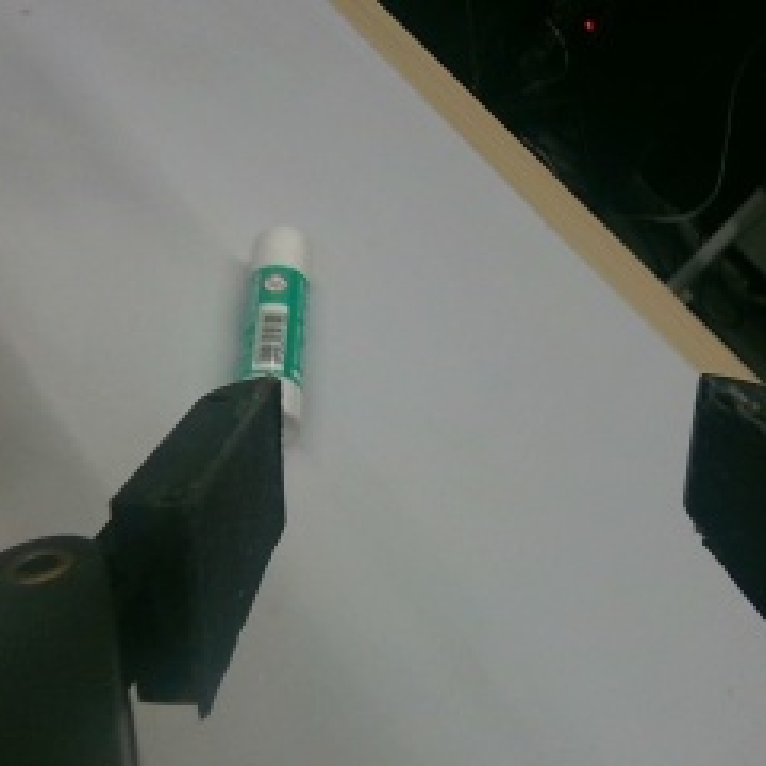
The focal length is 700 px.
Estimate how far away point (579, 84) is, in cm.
181.1
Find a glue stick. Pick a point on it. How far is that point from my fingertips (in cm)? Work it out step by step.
Where the fingertips would meet: pixel (478, 422), depth ≈ 11.2 cm
Glue stick: pixel (276, 311), depth ≈ 26.3 cm
Ahead = object depth - fingertip depth = 26.3 - 11.2 = 15.1 cm
Right of the fingertips ≈ -6.4 cm
Down from the fingertips ≈ -3.3 cm
Distance = sqrt(ahead^2 + right^2 + down^2) = sqrt(15.1^2 + (-6.4)^2 + (-3.3)^2) = 16.7 cm
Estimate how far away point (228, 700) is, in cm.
19.9
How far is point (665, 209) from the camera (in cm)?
163.9
